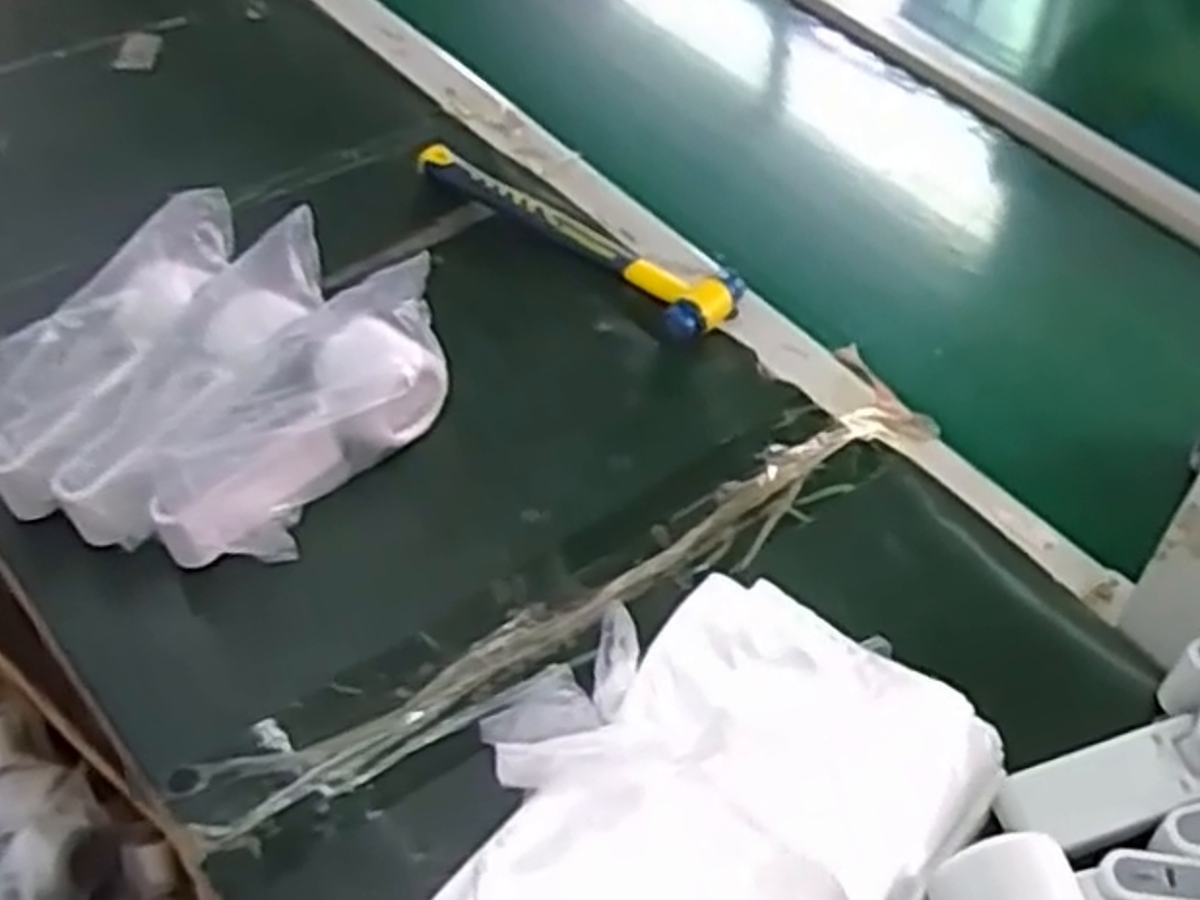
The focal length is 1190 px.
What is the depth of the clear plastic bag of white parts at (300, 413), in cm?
61.8
